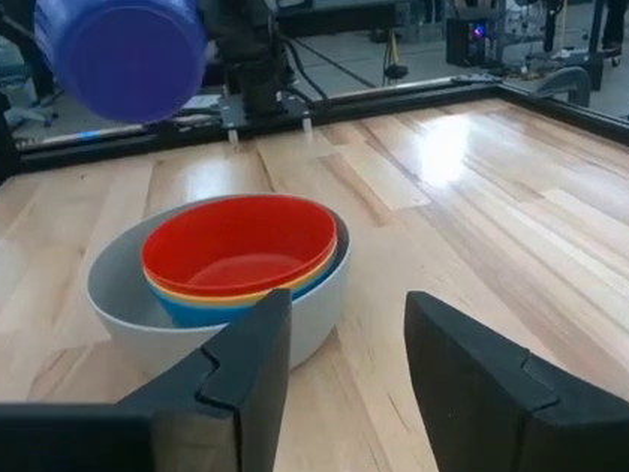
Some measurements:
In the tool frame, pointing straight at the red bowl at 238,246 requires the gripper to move down.
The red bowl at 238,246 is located 24 cm from the end effector's fingertips.
